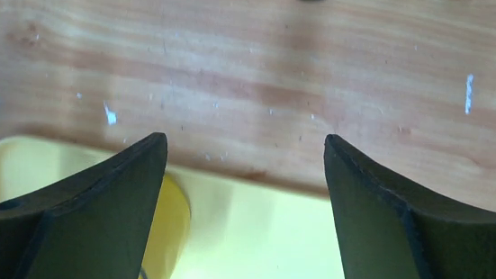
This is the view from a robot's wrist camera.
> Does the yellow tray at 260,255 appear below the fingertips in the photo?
yes
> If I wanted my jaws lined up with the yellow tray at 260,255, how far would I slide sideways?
right 0.7 centimetres
